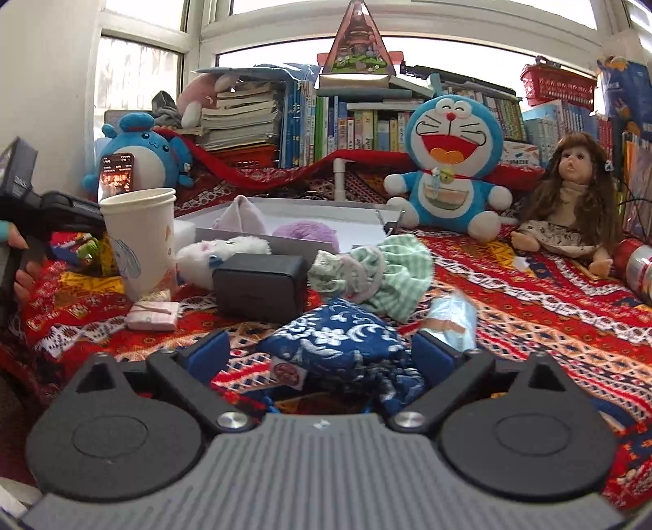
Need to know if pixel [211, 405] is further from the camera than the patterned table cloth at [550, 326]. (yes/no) No.
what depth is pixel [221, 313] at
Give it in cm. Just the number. 23.3
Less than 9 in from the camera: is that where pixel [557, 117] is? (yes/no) No.
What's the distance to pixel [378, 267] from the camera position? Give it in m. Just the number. 0.226
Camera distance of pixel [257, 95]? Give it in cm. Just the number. 63.0
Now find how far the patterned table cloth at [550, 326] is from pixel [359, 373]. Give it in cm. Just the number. 20.3
